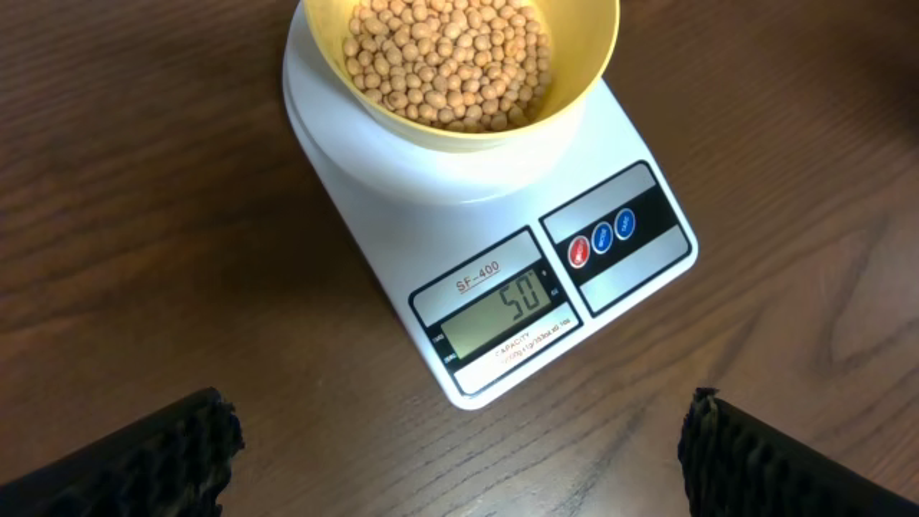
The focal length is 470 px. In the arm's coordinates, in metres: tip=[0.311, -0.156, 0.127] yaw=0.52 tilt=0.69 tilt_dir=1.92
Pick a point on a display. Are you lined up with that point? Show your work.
Display: at (514, 302)
Where the gripper would land, going straight down: (422, 388)
Gap right in the image ≈ 0.041 m
Gap up in the image ≈ 0.040 m
Image right, in the arm's axes = (cos(yaw), sin(yaw)) = (cos(0.52), sin(0.52)) = (0.868, 0.497)
Image up, in the arm's axes = (-sin(yaw), cos(yaw)) = (-0.497, 0.868)
Move = gap right × image right + gap up × image up = 0.041 × (0.868, 0.497) + 0.040 × (-0.497, 0.868) = (0.016, 0.055) m
Goal = tip + move = (0.311, -0.156) + (0.016, 0.055) = (0.327, -0.101) m
Length of the move = √(0.016² + 0.055²) = 0.057 m
Lined up (within 0.02 m)? 0.057 ≥ 0.02, so no
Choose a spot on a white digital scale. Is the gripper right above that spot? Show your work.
White digital scale: at (511, 267)
Where the gripper would land, going straight down: (422, 388)
Gap right in the image ≈ 0.039 m
Gap up in the image ≈ 0.056 m
Image right, in the arm's axes = (cos(yaw), sin(yaw)) = (cos(0.52), sin(0.52)) = (0.868, 0.497)
Image up, in the arm's axes = (-sin(yaw), cos(yaw)) = (-0.497, 0.868)
Move = gap right × image right + gap up × image up = 0.039 × (0.868, 0.497) + 0.056 × (-0.497, 0.868) = (0.006, 0.068) m
Goal = tip + move = (0.311, -0.156) + (0.006, 0.068) = (0.317, -0.088) m
Length of the move = √(0.006² + 0.068²) = 0.068 m
Lined up (within 0.02 m)? 0.068 ≥ 0.02, so no
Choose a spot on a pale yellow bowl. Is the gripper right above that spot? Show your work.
Pale yellow bowl: at (592, 28)
Where the gripper would land, going straight down: (422, 388)
Gap right in the image ≈ 0.060 m
Gap up in the image ≈ 0.145 m
Image right, in the arm's axes = (cos(yaw), sin(yaw)) = (cos(0.52), sin(0.52)) = (0.868, 0.497)
Image up, in the arm's axes = (-sin(yaw), cos(yaw)) = (-0.497, 0.868)
Move = gap right × image right + gap up × image up = 0.060 × (0.868, 0.497) + 0.145 × (-0.497, 0.868) = (-0.020, 0.156) m
Goal = tip + move = (0.311, -0.156) + (-0.020, 0.156) = (0.291, 0.000) m
Length of the move = √((-0.020)² + 0.156²) = 0.157 m
Lined up (within 0.02 m)? 0.157 ≥ 0.02, so no
